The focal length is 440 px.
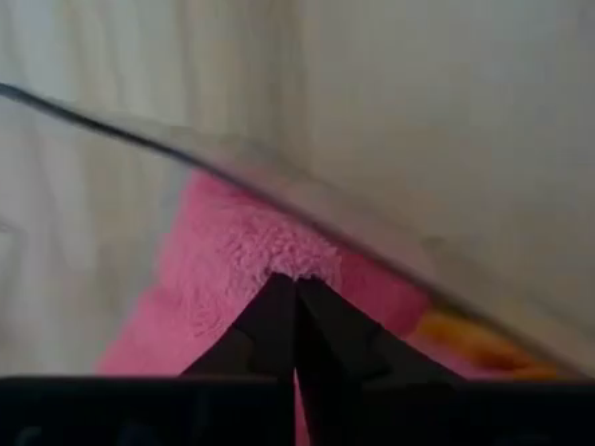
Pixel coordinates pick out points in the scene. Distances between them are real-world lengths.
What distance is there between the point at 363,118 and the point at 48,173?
0.519 ft

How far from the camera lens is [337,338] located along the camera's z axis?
0.234ft

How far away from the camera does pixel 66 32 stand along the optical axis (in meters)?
0.193

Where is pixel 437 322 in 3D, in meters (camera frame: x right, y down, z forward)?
(0.053, 0.038, 0.172)

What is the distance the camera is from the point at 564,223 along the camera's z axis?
15.8cm

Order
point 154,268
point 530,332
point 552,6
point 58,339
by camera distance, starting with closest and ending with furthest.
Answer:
point 552,6 → point 530,332 → point 154,268 → point 58,339

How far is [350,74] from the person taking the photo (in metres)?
0.166

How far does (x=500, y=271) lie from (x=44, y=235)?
215mm

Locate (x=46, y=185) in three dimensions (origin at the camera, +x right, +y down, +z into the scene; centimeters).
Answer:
(-13.0, -1.9, 21.2)

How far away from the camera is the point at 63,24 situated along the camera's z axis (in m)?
0.193

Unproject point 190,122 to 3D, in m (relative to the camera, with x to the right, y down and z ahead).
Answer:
(-0.047, -0.044, 0.186)

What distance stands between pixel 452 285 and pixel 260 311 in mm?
112

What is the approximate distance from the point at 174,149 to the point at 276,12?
2.80 inches

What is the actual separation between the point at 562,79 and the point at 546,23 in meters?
0.019

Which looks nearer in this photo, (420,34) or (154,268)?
(420,34)

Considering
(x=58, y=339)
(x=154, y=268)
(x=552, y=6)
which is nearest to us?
(x=552, y=6)

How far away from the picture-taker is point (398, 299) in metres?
0.169

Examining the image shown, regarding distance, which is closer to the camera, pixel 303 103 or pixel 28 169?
pixel 303 103

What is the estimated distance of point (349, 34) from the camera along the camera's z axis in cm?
16.3

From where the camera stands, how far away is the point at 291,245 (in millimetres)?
135

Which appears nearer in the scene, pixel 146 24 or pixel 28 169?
pixel 146 24

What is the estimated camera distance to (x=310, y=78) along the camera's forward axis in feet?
0.557
